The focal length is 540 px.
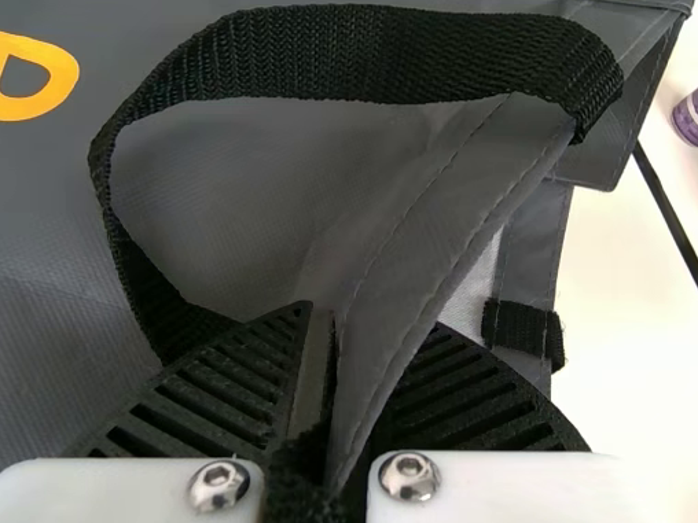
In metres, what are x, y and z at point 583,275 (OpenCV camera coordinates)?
(0.193, 0.011, 0.429)

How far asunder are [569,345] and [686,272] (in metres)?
0.164

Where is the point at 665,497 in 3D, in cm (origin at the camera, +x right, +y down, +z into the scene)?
(23.2, 17.3, 37.3)

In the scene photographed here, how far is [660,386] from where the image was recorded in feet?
1.342

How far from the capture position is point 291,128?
0.691 ft

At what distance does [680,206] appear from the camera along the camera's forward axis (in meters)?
0.497

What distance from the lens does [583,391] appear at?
386 millimetres

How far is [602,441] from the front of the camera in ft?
1.232

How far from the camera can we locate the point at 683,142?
0.536 meters

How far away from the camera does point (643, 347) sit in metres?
0.419

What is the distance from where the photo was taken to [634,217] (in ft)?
1.550

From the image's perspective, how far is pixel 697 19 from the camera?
60.9 centimetres

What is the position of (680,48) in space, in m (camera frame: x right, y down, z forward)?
(0.388, -0.249, 0.603)
